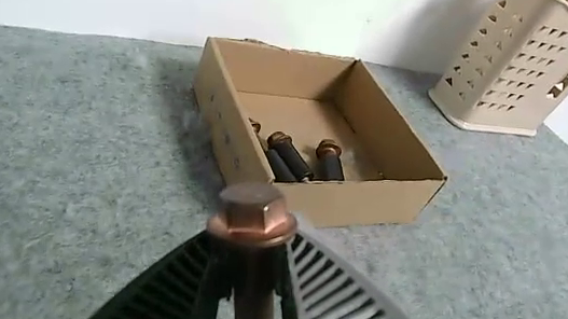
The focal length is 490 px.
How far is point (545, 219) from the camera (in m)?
0.46
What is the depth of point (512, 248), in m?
0.41
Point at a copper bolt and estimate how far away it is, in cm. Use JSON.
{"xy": [253, 222], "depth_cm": 11.2}
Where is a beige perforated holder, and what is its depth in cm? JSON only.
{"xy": [531, 50], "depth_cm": 47.6}
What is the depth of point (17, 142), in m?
0.30
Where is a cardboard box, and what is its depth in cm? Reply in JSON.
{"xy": [310, 96], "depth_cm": 46.0}
